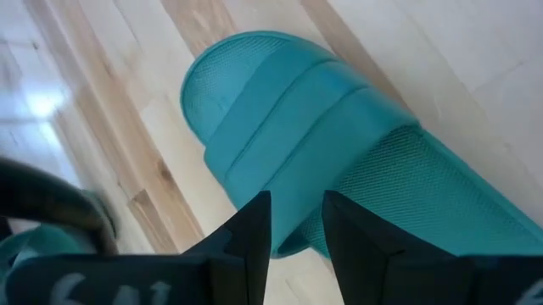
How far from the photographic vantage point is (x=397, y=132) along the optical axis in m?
0.13

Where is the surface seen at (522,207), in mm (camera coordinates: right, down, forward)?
(127, 27, 139)

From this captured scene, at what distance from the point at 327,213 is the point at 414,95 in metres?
0.10

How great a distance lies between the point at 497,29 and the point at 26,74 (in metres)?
0.49

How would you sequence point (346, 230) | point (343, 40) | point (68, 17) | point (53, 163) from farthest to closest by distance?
point (53, 163) → point (68, 17) → point (343, 40) → point (346, 230)

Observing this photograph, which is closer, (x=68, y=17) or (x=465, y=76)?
(x=465, y=76)

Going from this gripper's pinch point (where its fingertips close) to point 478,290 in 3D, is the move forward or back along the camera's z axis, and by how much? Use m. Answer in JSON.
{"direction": "back", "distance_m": 0.073}

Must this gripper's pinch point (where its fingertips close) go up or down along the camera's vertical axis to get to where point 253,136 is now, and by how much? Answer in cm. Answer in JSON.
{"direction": "up", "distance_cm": 2.9}

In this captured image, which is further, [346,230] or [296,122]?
[296,122]

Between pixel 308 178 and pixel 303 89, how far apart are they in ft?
0.14

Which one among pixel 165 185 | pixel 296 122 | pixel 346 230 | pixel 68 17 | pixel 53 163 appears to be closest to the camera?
pixel 346 230

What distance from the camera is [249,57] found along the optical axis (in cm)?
17.1

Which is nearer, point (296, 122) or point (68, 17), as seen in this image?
point (296, 122)

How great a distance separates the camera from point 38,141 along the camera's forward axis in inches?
14.51

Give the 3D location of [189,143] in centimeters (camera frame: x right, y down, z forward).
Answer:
(-7.3, -1.0, 23.9)

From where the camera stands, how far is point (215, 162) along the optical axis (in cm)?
16.0

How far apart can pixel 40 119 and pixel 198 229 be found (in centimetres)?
28.6

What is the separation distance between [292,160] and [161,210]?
191 mm

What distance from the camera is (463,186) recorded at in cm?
13.0

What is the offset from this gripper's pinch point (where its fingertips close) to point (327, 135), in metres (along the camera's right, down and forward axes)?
(0.014, -0.028, 0.011)

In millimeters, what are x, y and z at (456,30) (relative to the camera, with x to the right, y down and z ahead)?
(94, -64, 140)

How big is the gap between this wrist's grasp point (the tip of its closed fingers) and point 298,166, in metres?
0.02

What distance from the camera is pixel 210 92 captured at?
0.19 m

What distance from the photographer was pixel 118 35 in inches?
10.29

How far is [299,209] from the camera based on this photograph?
12.7 cm

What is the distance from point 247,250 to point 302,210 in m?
0.07

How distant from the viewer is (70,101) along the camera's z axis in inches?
12.48
